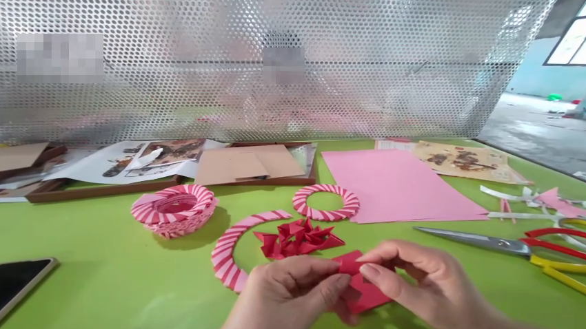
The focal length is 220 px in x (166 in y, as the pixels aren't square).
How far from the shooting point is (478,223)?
0.317 metres

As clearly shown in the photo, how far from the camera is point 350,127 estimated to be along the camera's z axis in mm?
766

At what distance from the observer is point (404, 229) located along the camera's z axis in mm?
310

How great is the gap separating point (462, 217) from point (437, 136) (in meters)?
0.456

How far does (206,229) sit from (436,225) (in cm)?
32.9

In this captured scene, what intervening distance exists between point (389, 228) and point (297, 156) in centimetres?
27.1

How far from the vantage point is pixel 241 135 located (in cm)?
66.7

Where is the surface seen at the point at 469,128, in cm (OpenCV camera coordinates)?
(53.9, -14.7, 62.7)

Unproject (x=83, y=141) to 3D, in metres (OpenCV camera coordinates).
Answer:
(-0.583, -0.087, 0.633)

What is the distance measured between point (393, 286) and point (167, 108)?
107.1cm

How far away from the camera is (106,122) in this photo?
2.448 feet

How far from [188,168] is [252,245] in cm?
25.9

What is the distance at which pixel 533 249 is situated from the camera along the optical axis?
0.261 metres

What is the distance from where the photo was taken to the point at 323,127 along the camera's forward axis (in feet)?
2.515

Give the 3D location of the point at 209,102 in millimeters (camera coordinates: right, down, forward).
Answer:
(-391, -397, 1018)

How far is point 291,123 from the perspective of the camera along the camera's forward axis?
0.787m

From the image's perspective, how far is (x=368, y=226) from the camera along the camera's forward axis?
319 mm

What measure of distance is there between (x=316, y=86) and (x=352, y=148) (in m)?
0.618
